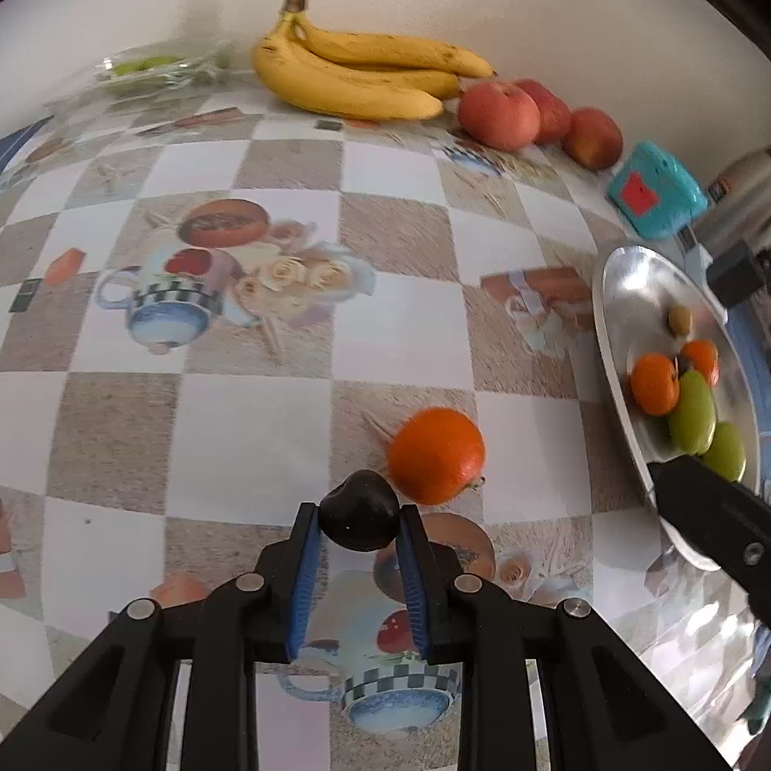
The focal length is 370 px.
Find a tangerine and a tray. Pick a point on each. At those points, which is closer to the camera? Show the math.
Tangerine: at (437, 451), depth ≈ 12.2 cm
Tray: at (636, 284), depth ≈ 20.3 cm
Comparison: 12.2 < 20.3
Closer: tangerine
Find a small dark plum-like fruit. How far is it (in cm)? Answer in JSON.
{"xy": [359, 515], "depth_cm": 11.2}
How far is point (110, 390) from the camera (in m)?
0.14
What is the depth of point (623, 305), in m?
0.20
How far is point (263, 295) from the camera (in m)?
0.16
